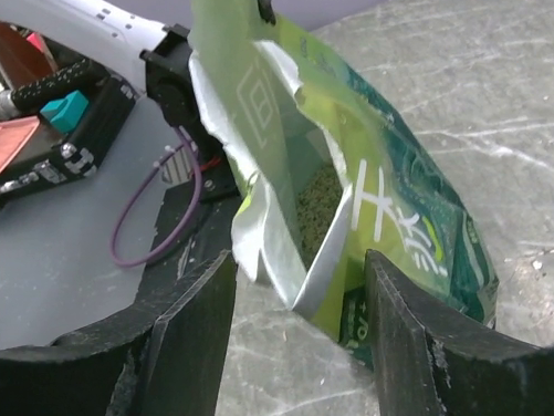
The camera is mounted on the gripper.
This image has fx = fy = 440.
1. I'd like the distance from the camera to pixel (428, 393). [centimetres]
6.3
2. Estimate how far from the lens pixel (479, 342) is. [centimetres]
7.1
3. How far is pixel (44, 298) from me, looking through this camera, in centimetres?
54.5
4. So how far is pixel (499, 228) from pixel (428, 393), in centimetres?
30.2
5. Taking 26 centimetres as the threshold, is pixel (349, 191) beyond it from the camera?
No
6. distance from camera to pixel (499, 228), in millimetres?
325
